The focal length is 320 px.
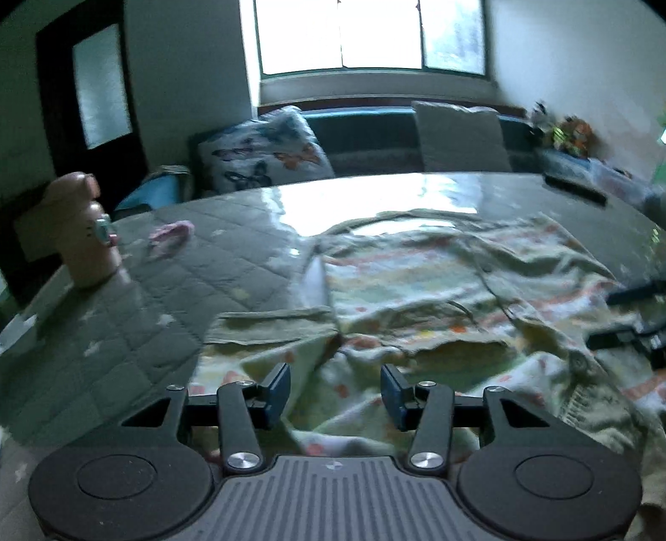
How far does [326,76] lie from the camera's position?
219.3 centimetres

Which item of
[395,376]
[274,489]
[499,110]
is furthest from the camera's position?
[499,110]

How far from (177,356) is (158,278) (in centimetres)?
14.7

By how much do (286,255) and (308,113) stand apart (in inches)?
70.02

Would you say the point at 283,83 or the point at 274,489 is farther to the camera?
the point at 283,83

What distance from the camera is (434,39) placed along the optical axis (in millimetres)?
2164

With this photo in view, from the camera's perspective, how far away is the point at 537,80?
5.681 ft

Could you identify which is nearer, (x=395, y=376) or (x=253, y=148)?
(x=395, y=376)

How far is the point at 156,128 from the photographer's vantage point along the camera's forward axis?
5.505 feet

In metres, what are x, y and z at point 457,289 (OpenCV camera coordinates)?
(0.115, 0.016, 0.275)

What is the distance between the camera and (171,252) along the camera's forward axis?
0.386 meters

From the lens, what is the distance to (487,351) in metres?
0.192

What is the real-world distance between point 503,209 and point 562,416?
0.374m

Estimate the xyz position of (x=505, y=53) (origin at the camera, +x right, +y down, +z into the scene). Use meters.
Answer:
(1.515, -1.985, 1.990)

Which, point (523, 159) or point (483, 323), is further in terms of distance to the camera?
point (523, 159)

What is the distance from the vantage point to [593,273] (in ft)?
0.859

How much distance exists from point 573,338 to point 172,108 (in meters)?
2.192

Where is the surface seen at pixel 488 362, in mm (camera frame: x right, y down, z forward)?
(105, 60, 186)

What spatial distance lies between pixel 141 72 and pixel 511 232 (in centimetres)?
222.6

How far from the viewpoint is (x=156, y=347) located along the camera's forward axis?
236 millimetres

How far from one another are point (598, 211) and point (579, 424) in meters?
0.534

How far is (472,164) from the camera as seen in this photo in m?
1.717

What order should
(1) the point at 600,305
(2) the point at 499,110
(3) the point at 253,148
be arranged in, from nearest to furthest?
(1) the point at 600,305 < (3) the point at 253,148 < (2) the point at 499,110
